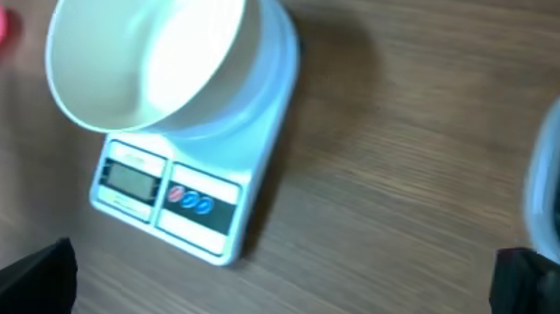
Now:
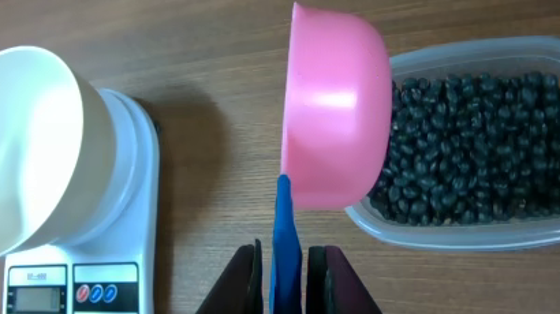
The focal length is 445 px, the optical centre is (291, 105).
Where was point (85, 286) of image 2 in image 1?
[180, 187]
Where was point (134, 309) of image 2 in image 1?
[224, 231]
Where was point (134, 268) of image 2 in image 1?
[236, 190]
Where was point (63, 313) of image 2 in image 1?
[151, 204]
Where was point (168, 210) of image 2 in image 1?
[286, 142]
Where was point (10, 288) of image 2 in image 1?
[107, 160]
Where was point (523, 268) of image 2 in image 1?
out of view
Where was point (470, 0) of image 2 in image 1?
out of view
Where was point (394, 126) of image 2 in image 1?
out of view
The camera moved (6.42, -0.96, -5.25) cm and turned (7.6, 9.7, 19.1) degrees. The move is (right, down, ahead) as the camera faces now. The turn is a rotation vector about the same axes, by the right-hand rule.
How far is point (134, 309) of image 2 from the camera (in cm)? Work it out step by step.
Match in image 1: (224, 231)
Lens distortion: small
With the camera's turn undone = (224, 231) rotated by (-7.6, -9.7, -19.1) degrees = (200, 332)
Parallax in x = 200 - 134 = 66 px
Pixels from centre = 200 - 291 = -91 px
Depth = (focal length * move right - pixels from centre * move ahead) / parallax = (445 * 6.42 - (-91) * (-5.25)) / 66 = (2856.9 - 477.75) / 66 = 2379.15 / 66 = 36.0 cm
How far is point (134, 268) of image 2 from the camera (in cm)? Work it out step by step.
Match in image 1: (236, 190)
Lens distortion: small
With the camera's turn undone = (236, 190) rotated by (-7.6, -9.7, -19.1) degrees = (199, 283)
Parallax in x = 199 - 134 = 65 px
Pixels from centre = 199 - 291 = -92 px
Depth = (focal length * move right - pixels from centre * move ahead) / parallax = (445 * 6.42 - (-92) * (-5.25)) / 65 = (2856.9 - 483) / 65 = 2373.9 / 65 = 36.5 cm
